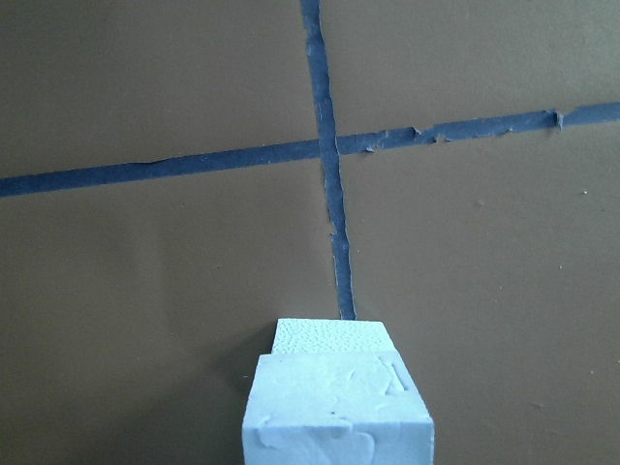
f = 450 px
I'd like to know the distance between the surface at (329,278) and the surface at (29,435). ~19.8cm
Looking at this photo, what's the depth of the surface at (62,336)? ~25.5cm
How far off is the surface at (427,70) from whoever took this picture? ~24.2cm
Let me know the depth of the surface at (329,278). ~25.5cm
